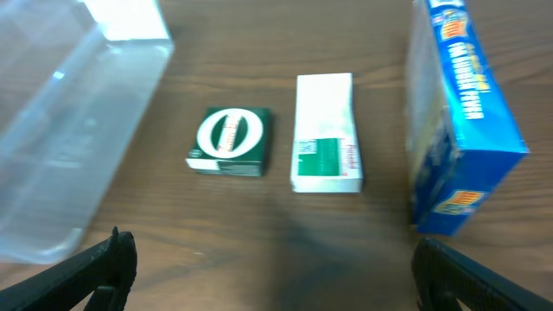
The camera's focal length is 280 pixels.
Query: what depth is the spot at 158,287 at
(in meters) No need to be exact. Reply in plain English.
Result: The camera is separated from the spot at 158,287 by 0.20 m.
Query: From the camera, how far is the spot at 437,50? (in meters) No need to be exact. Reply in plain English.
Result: The estimated depth of the spot at 437,50 from the camera is 0.17 m.
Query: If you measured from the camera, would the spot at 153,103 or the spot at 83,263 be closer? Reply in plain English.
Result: In the depth comparison of the spot at 153,103 and the spot at 83,263, the closer one is the spot at 83,263.
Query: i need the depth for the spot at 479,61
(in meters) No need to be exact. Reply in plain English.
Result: In this image, the depth of the spot at 479,61 is roughly 0.15 m.
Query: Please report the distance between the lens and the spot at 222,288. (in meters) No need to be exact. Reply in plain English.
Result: Measured from the camera, the spot at 222,288 is 0.20 m away.
